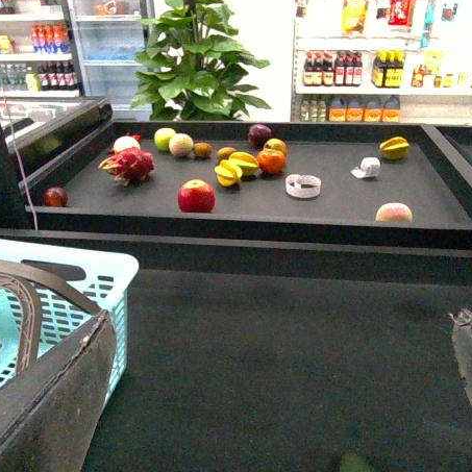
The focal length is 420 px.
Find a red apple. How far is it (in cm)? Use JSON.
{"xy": [195, 193], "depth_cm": 104.6}
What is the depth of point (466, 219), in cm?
102.5
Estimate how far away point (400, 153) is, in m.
1.355
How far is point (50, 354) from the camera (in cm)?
7.9
